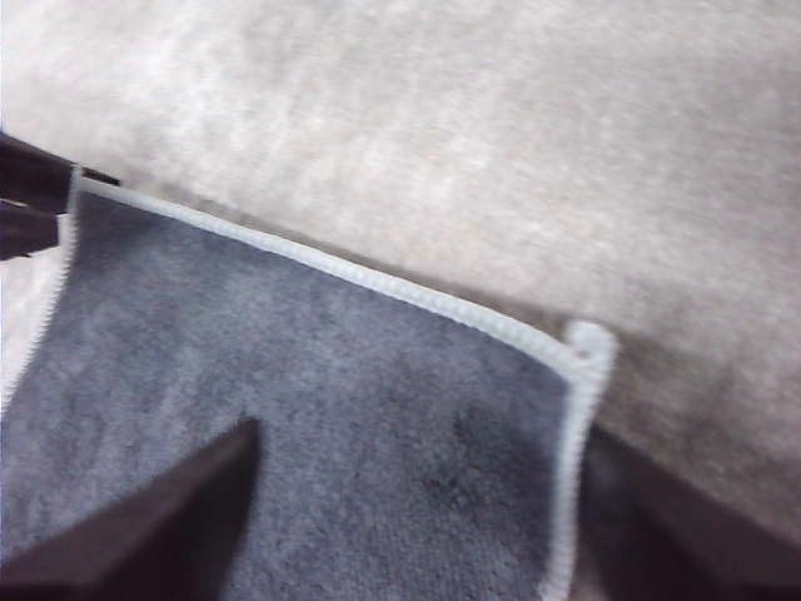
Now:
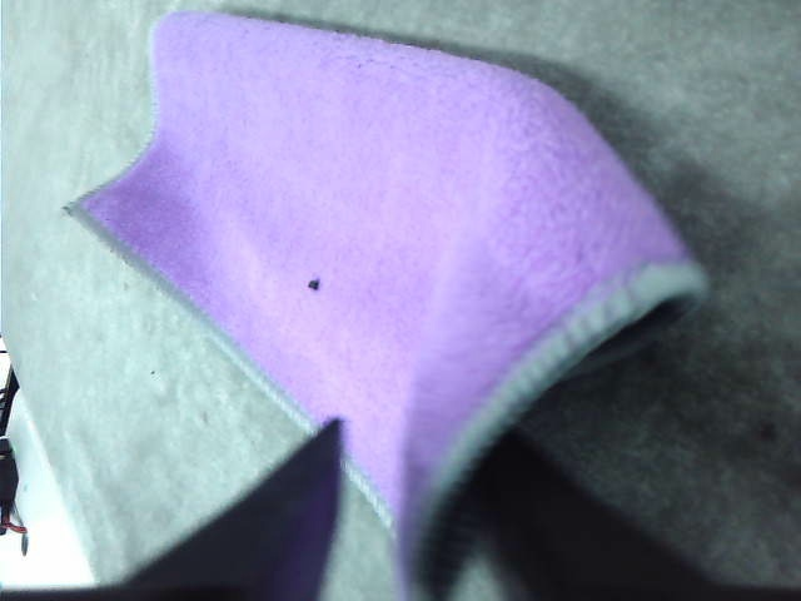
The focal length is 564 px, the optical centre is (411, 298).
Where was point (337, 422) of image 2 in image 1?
on the gripper
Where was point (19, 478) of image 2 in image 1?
out of view
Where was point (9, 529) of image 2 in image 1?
out of view
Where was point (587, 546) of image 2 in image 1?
on the gripper
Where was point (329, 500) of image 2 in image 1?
on the gripper
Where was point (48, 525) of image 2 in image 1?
out of view
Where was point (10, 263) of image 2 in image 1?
out of view
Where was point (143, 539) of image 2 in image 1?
out of view
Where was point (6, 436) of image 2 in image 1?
out of view
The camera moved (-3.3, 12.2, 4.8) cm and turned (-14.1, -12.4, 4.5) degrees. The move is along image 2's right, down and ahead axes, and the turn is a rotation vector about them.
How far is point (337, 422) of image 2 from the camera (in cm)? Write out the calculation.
Same point in image 1: it moves with the camera, so can't triangulate
Depth by eye ≈ 12.0 cm
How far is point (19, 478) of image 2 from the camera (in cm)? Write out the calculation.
Same point in image 1: out of view, so can't triangulate
Depth by eye ≈ 42.0 cm
